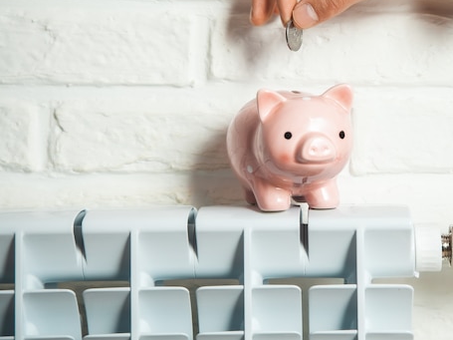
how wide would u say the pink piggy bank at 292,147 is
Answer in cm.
about 9.3 centimetres
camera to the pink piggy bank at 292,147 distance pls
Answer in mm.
about 648 millimetres
